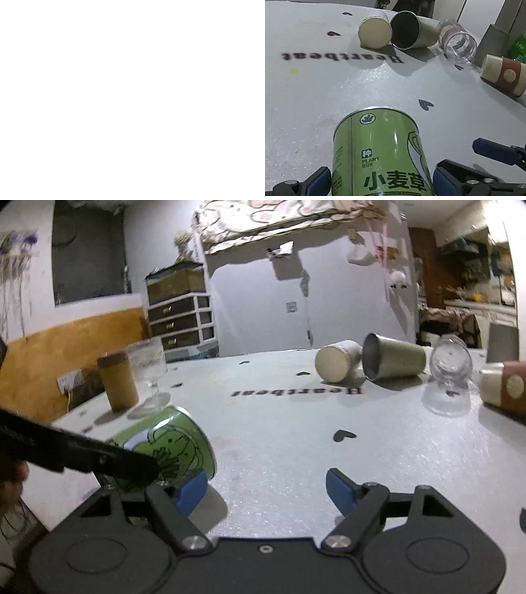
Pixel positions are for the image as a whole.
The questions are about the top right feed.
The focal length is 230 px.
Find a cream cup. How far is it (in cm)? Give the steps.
Pixel: (375, 34)
Edge pixels: (357, 32), (391, 32)
Size in pixels = 391 - 357 = 34 px
Physical size ≈ 6.4 cm
Distance from the camera = focal length × physical size / size in pixels = 230 × 6.4 / 34 = 43.3 cm
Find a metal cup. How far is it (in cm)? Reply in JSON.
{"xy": [411, 34], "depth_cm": 44.5}
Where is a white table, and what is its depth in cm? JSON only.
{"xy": [275, 109], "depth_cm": 24.3}
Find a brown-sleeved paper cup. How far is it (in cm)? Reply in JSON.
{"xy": [504, 75], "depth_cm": 43.8}
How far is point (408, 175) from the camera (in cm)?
11.6
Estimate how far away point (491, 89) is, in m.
0.458
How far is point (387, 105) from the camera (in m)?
0.306
